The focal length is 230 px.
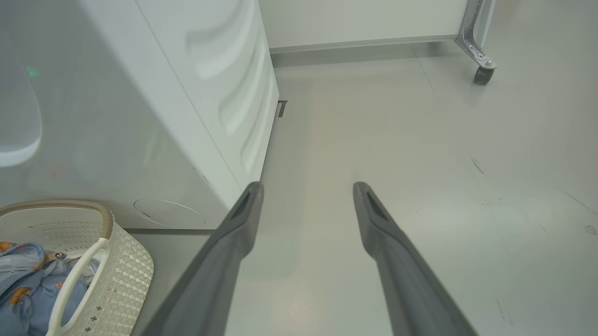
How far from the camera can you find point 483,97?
1.977 feet

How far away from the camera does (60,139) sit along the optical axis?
0.249 m

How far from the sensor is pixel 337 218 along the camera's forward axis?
43.5 centimetres

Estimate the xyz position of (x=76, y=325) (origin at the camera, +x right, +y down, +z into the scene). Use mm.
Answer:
(-254, 160, 250)

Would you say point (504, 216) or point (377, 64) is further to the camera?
point (377, 64)

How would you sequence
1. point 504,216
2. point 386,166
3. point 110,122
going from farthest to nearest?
point 386,166, point 504,216, point 110,122

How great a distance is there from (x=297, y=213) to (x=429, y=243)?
0.238 m

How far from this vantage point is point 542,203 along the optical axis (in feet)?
1.260

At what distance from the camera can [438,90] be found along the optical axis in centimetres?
65.4

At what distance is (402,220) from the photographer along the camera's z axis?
41.0 centimetres

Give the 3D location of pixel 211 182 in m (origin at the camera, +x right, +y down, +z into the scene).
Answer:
(-0.114, -0.006, 0.305)

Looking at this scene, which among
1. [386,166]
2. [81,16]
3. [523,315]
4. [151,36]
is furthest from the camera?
[386,166]

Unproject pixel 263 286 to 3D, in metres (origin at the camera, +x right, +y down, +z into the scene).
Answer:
(-0.055, 0.164, 0.373)

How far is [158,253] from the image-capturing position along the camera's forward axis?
0.441 metres

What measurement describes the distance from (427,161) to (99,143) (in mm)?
558

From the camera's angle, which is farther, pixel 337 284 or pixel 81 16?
pixel 337 284

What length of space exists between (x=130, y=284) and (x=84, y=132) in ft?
0.768

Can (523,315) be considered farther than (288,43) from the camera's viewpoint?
No

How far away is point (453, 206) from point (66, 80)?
0.552 metres

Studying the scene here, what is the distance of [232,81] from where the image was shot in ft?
1.223

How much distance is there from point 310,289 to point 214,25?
0.414m

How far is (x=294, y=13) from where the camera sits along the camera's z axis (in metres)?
0.702

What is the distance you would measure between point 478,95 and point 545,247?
456mm
